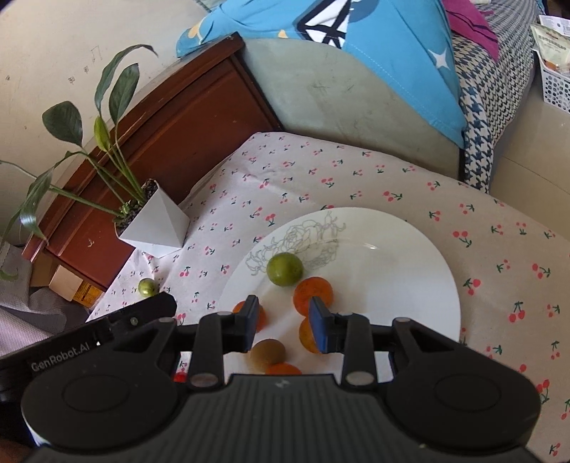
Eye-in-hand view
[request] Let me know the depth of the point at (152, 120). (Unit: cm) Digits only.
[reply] 32.7
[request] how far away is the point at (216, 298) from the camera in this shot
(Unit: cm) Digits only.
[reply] 26.9
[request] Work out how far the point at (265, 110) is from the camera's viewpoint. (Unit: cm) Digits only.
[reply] 43.4
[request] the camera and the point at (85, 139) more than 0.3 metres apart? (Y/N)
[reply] Y
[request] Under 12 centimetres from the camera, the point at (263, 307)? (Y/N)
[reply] N
